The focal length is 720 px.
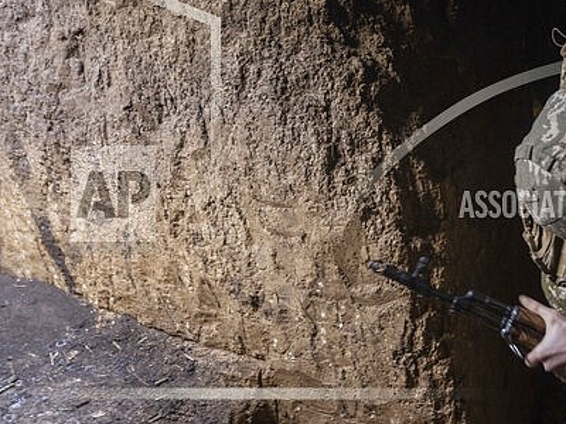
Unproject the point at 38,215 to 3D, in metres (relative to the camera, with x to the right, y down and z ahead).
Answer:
(-0.92, 0.01, 2.90)

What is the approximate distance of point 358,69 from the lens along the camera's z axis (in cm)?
200

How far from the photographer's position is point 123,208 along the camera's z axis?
104 inches

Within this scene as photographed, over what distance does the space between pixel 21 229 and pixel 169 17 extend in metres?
1.21

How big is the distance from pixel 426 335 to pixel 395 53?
0.87 metres

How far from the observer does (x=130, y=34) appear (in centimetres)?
235

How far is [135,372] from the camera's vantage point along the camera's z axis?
101 inches

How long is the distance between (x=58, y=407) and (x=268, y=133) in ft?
3.68

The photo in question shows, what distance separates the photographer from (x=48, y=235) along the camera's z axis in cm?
292

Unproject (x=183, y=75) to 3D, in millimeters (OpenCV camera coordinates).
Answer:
(-303, -430, 2285)

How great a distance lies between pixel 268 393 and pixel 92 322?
2.43ft

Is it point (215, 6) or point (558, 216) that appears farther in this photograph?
point (215, 6)

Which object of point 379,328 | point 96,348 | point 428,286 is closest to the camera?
point 428,286

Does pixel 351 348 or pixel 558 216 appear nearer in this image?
pixel 558 216

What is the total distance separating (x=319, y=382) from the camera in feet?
8.04

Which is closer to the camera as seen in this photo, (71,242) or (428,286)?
(428,286)

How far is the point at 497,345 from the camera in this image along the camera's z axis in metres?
2.43

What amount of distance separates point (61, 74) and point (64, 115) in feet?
0.47

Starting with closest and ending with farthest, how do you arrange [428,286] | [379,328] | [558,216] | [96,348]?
[558,216], [428,286], [379,328], [96,348]

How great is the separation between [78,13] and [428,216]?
133cm

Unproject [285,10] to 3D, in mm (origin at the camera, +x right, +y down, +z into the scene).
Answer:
(10, -572, 2025)

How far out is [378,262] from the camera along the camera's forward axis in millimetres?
2004

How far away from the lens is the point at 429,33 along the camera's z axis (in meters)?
2.08
